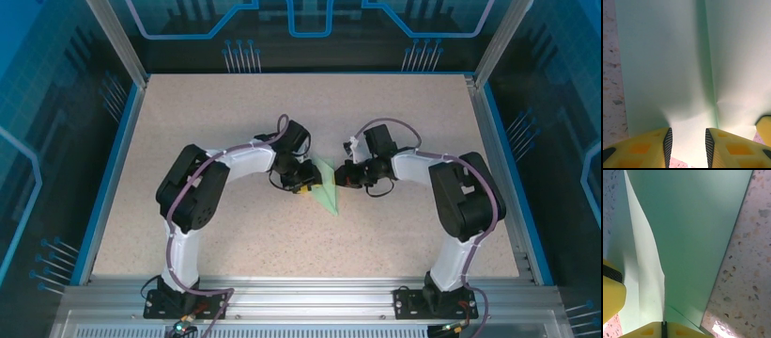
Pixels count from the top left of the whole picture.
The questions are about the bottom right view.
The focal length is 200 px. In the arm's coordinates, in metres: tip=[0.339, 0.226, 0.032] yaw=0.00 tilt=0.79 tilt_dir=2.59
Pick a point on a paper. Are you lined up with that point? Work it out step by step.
Paper: at (694, 210)
Where the gripper would land if lowered straight down: (694, 317)
Gap right in the picture ≈ 0.001 m
Gap up in the picture ≈ 0.059 m
Picture right, in the arm's axes = (cos(yaw), sin(yaw)) = (cos(0.00), sin(0.00)) = (1.000, 0.000)
Picture up, in the arm's axes = (-sin(yaw), cos(yaw)) = (0.000, 1.000)
Move = gap right × picture right + gap up × picture up = 0.001 × (1.000, 0.000) + 0.059 × (0.000, 1.000) = (0.001, 0.059) m
Goal = tip + move = (0.339, 0.226) + (0.001, 0.059) = (0.340, 0.285) m
Distance to move = √(0.001² + 0.059²) = 0.059 m
Lined up (within 0.02 m)? 0.059 ≥ 0.02, so no
